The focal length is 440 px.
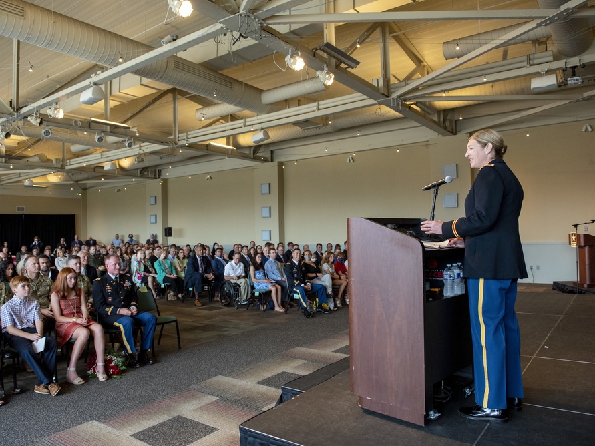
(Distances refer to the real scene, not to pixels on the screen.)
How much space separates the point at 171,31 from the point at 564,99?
6.84 metres

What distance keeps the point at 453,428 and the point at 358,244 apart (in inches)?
34.0

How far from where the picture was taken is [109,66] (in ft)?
18.1

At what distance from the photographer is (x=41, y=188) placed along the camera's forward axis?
18.6m

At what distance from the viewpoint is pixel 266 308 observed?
760cm

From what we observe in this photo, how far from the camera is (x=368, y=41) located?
7172 mm

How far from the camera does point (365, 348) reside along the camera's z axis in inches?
79.5

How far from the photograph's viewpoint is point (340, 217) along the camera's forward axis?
11.8 m

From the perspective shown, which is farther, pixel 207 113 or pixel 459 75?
pixel 207 113

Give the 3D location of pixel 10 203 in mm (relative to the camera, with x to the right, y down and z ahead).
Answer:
(-11963, -820, 17767)

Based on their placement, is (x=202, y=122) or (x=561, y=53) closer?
(x=561, y=53)

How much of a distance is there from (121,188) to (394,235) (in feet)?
59.5

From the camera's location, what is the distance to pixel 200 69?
6.49 meters

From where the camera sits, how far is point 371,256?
200cm

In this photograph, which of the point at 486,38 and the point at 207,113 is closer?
the point at 486,38

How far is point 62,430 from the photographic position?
2852 millimetres

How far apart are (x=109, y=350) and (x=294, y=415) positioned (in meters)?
2.90

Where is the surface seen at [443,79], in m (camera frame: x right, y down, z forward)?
(2.28, -2.24, 6.90)

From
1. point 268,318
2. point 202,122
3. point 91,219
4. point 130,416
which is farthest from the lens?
point 91,219

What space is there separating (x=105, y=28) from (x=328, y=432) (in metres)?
6.71

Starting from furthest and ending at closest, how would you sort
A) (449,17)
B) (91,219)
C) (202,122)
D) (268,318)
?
1. (91,219)
2. (202,122)
3. (268,318)
4. (449,17)

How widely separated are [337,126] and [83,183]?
14595 millimetres

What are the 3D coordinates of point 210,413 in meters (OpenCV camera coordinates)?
(-0.63, 1.37, 3.10)
